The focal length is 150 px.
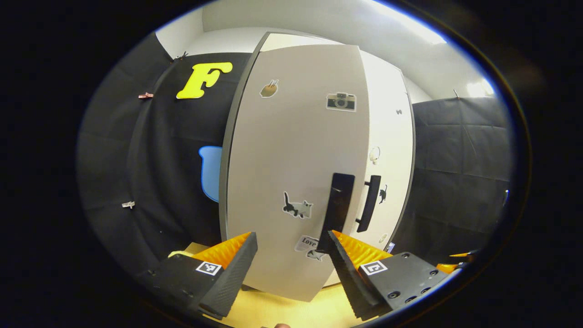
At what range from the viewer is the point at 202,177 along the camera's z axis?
0.599 meters

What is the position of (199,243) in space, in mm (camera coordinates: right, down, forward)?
(-522, 504, 590)

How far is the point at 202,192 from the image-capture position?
1.967 feet

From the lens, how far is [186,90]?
55.5 cm

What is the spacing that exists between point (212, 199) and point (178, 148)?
34.3 centimetres

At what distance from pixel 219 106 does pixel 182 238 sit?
861 millimetres

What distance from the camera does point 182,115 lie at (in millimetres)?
565

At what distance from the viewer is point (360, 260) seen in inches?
3.07

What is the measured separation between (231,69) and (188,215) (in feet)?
3.079

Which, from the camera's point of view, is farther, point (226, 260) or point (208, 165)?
point (208, 165)

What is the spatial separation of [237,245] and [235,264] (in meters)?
0.033

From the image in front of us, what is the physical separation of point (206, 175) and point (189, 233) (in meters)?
0.411

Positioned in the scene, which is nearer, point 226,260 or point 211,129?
point 226,260

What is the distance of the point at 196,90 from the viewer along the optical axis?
0.571 metres

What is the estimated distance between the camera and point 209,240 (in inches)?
23.78

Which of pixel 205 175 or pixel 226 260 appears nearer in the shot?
pixel 226 260

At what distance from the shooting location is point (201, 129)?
593 millimetres

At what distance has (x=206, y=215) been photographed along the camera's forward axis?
602 millimetres

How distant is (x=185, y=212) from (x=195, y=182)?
0.673 ft

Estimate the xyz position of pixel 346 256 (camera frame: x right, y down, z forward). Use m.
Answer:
(0.044, 0.082, 0.089)

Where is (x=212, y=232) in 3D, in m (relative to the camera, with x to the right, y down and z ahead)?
(-0.416, 0.401, 0.608)
